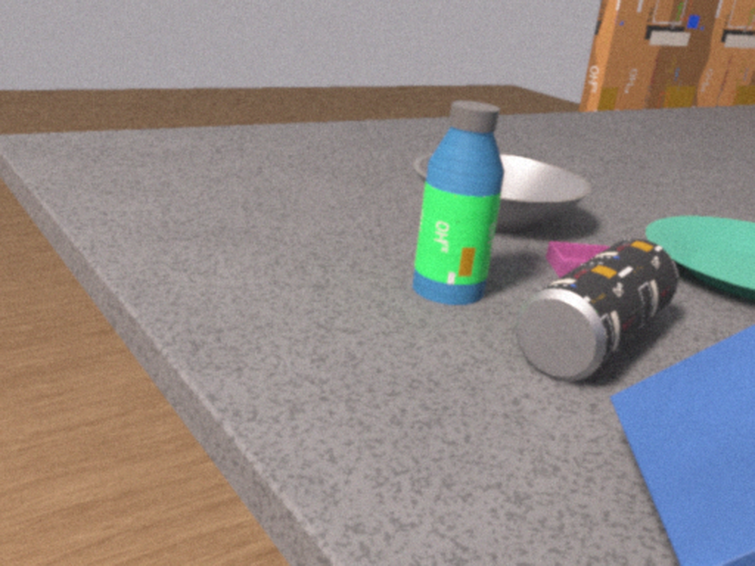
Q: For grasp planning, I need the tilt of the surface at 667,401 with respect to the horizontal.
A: 39°
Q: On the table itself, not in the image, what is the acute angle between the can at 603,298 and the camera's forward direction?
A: 34°
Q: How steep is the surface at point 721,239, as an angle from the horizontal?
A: 24°
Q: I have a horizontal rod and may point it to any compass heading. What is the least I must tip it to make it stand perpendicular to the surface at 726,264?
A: 90°
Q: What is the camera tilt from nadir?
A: 67°
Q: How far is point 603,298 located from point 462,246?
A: 11 centimetres
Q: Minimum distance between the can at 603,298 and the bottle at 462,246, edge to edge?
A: 5 centimetres
